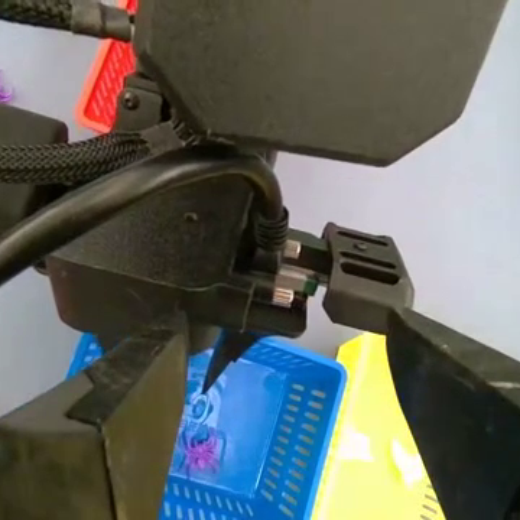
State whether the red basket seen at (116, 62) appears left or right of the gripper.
Left
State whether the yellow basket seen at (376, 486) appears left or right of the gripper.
Right
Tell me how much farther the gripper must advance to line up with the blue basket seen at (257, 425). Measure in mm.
~160 millimeters
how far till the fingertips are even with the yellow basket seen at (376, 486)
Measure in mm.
~156 millimeters
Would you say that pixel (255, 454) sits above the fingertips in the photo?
No
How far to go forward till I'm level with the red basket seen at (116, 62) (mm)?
~218 millimeters
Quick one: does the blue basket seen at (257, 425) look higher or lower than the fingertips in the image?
Lower
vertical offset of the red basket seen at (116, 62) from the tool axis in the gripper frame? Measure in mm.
Up: 67 millimeters
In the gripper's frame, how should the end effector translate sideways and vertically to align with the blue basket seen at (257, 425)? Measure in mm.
Right: 1 millimeter / down: 162 millimeters
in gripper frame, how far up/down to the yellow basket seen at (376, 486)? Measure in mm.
Down: 211 millimeters
